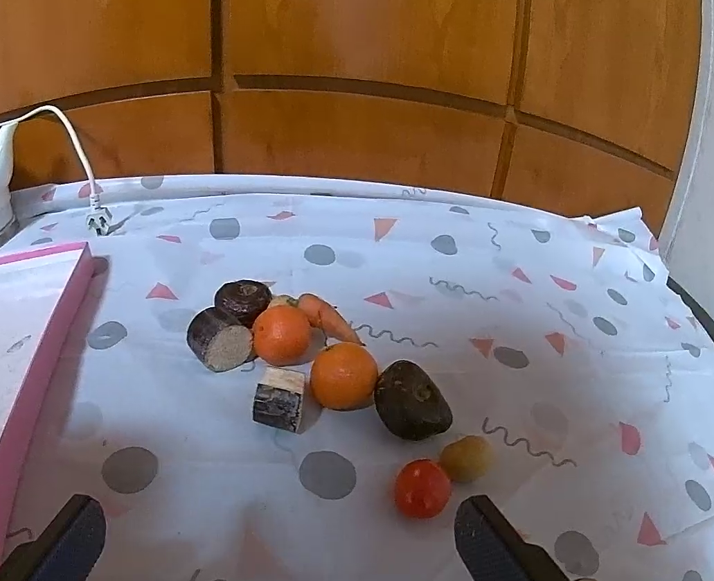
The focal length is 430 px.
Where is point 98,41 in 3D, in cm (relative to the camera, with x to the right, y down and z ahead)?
(-30.2, -34.2, 40.7)

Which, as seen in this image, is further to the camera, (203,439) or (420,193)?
(420,193)

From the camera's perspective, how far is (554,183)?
604 millimetres

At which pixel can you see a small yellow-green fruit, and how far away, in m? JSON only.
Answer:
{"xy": [466, 457], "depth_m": 0.210}

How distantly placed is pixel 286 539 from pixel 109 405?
5.31 inches

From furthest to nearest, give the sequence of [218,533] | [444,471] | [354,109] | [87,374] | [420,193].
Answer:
[420,193], [354,109], [87,374], [444,471], [218,533]

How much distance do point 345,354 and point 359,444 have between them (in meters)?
0.052

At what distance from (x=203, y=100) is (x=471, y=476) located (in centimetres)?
50.7

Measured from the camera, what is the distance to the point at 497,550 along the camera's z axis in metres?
0.079

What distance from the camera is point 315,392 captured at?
244mm

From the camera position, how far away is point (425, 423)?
227 mm

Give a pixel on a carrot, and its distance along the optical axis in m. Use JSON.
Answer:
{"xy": [329, 317], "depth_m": 0.295}

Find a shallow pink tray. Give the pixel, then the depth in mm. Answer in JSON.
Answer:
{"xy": [38, 358], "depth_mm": 204}

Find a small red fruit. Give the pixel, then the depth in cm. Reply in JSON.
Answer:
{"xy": [421, 488], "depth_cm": 18.5}

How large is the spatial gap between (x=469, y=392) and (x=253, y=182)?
0.386 m

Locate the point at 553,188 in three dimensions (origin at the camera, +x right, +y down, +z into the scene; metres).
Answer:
(0.311, -0.168, 0.609)

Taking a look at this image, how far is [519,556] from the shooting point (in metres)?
0.073

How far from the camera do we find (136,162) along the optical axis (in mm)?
505

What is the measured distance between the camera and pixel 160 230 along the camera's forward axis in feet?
1.332

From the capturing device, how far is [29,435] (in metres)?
0.176
